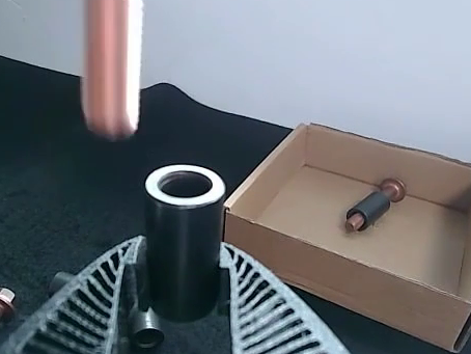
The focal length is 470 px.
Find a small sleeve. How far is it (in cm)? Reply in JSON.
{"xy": [144, 329], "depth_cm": 26.0}
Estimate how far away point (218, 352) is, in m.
0.260
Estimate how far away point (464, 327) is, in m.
0.248
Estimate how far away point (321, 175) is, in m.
0.407
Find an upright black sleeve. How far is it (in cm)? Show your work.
Location: (185, 242)
Opposite edges: (146, 243), (220, 243)
Size in the image = 220 - 146 = 74 px
Physical size ~ 1.9 cm
Distance from the camera = focal length * physical size / size in the image = 470 * 1.9 / 74 = 12.1 cm
